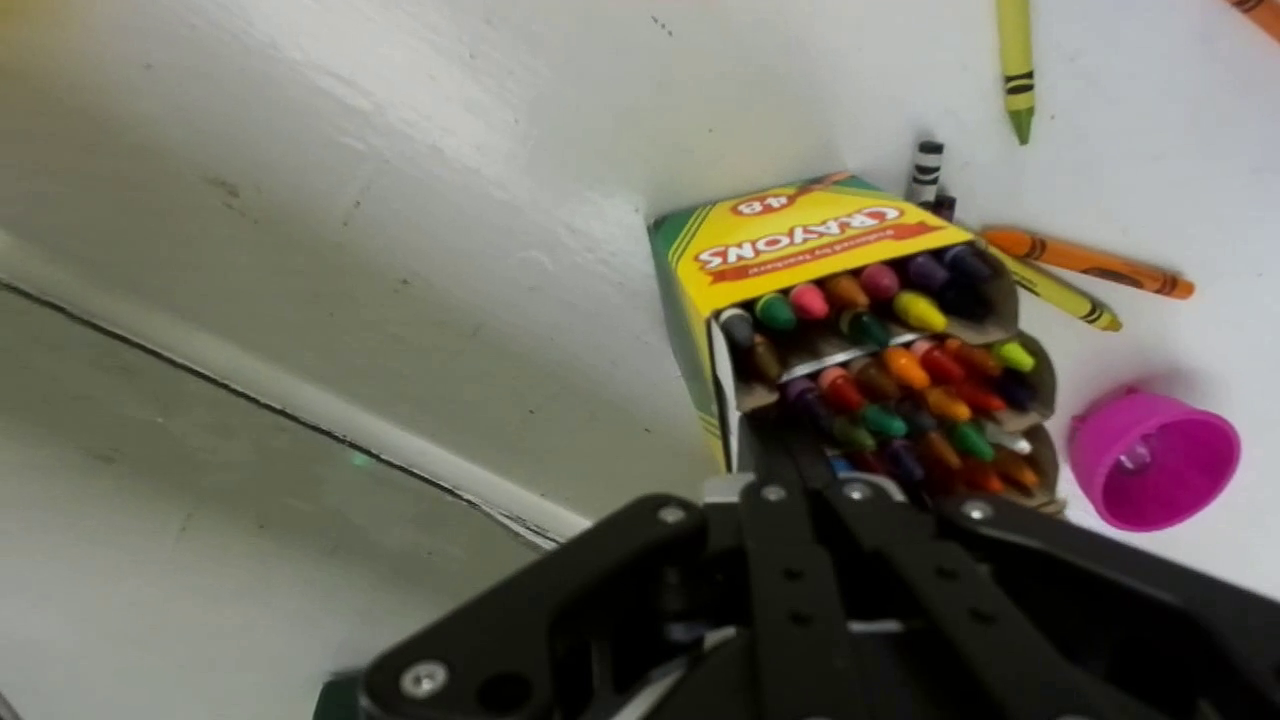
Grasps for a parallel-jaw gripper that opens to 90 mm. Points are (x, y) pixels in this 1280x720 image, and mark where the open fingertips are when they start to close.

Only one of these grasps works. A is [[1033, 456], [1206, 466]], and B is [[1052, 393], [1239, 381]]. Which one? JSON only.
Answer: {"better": "A", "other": "slips"}

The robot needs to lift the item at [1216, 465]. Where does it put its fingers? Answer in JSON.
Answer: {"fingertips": [[1055, 505], [1213, 376]]}

